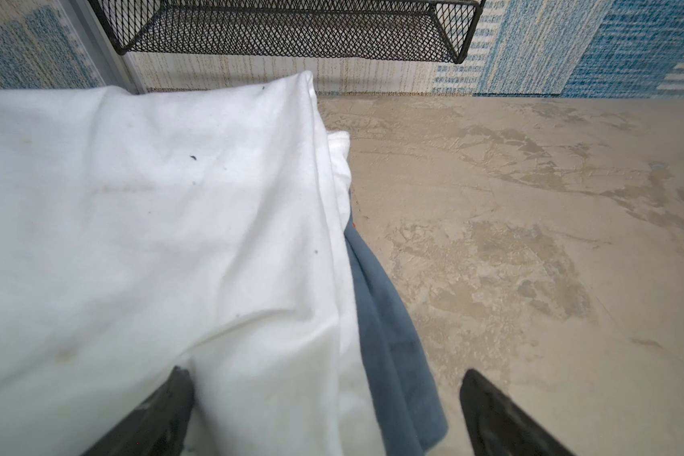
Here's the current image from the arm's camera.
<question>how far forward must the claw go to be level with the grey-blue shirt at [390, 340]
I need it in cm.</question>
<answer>4.5 cm.</answer>
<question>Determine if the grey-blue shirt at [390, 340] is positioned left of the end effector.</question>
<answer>Nope.</answer>
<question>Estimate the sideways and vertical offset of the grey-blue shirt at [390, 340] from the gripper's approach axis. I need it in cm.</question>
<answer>Right by 3.6 cm; down by 3.1 cm.</answer>
